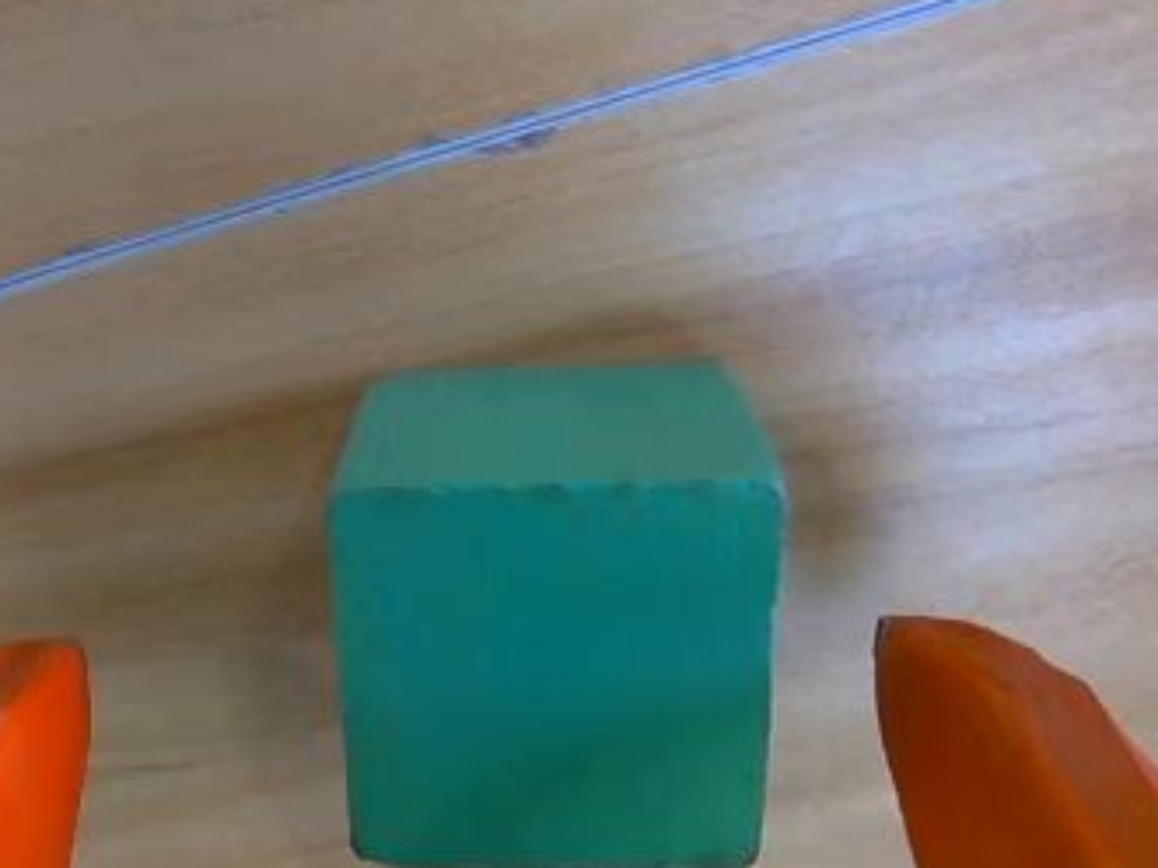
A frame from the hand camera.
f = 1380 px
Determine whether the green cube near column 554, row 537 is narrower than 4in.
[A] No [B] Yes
B

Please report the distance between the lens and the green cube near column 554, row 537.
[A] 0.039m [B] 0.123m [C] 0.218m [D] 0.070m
B

